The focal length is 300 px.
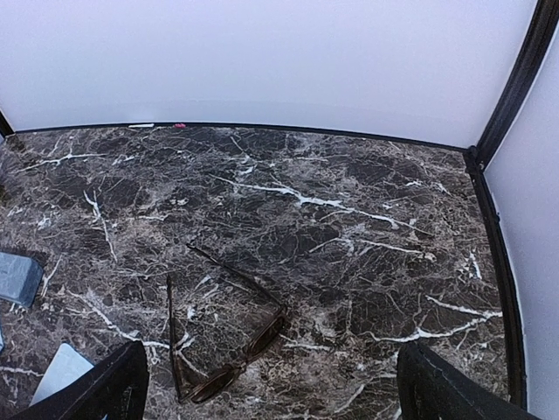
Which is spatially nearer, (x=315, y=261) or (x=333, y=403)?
(x=333, y=403)

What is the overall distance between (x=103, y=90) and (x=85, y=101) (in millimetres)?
69

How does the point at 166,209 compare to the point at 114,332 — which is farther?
the point at 166,209

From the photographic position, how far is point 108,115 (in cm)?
55.7

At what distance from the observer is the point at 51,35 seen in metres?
0.399

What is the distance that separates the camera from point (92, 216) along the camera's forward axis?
0.411 m

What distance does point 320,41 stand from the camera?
39.2cm

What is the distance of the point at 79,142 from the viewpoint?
1.733ft

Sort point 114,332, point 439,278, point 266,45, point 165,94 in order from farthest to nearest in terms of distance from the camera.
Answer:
point 165,94, point 266,45, point 439,278, point 114,332

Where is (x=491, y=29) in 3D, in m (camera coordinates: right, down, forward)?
(0.328, -0.270, 0.306)

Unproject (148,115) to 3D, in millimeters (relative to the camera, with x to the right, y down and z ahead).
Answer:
(-245, -191, 546)

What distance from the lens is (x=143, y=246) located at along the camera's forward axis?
0.377 meters

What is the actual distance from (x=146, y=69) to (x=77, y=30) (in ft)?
0.537

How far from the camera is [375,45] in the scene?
1.245ft

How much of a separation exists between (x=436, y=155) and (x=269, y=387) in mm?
437

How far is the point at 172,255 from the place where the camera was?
0.368 metres

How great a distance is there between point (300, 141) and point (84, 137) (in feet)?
1.472
